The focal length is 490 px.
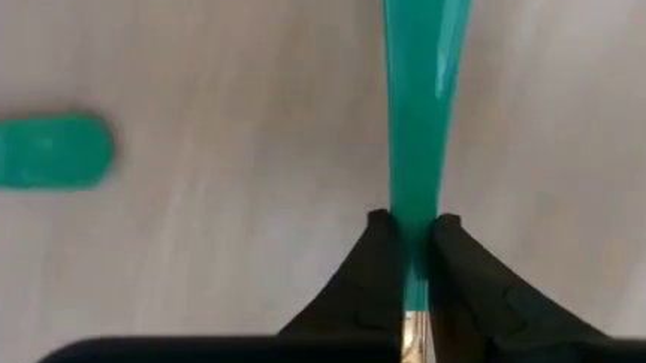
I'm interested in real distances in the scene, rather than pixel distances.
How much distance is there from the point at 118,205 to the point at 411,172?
0.259 ft

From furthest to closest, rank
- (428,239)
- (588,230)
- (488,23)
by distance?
1. (588,230)
2. (488,23)
3. (428,239)

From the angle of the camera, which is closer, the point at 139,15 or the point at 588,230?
the point at 139,15

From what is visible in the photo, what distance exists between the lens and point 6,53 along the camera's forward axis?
11.3cm

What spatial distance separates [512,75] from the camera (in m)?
0.121

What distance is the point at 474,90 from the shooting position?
0.402 feet

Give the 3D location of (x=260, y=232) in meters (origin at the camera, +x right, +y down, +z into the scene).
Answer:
(-0.017, 0.014, 0.136)

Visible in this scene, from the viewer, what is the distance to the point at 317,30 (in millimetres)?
114

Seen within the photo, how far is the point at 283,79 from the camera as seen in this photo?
0.119m

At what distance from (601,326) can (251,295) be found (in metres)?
0.117

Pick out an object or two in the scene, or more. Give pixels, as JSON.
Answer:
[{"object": "green-handled utensil", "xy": [426, 15]}]

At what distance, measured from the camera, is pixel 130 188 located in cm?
12.8

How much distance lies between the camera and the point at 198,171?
12.8 centimetres

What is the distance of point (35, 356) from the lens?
150 millimetres

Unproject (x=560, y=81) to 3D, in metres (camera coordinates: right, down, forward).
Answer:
(0.064, -0.027, 0.122)

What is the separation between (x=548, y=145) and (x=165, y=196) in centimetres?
10.5

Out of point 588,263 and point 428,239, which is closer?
point 428,239

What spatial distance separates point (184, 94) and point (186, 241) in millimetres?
41
